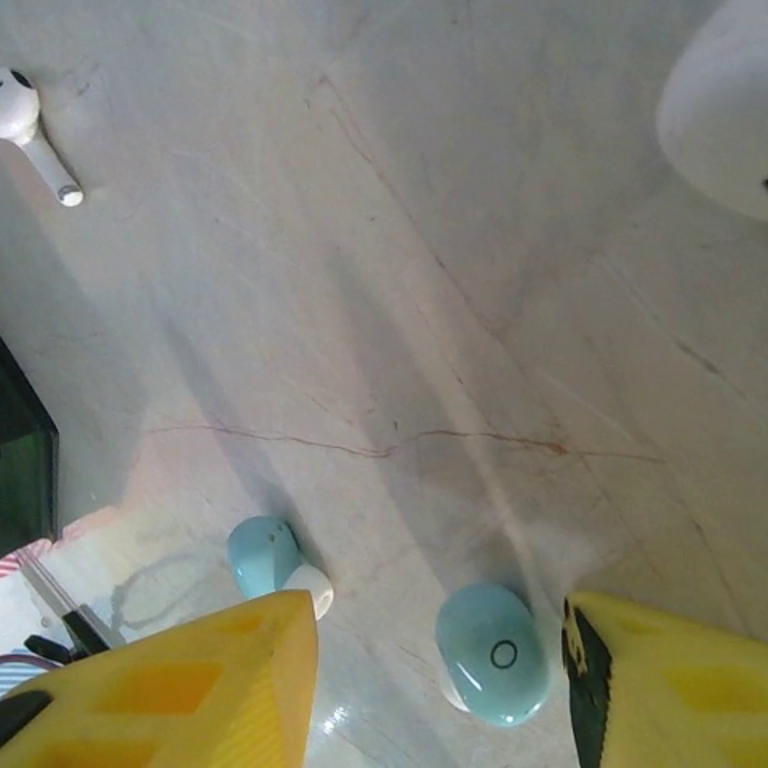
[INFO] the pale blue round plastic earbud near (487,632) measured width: 1.5 cm.
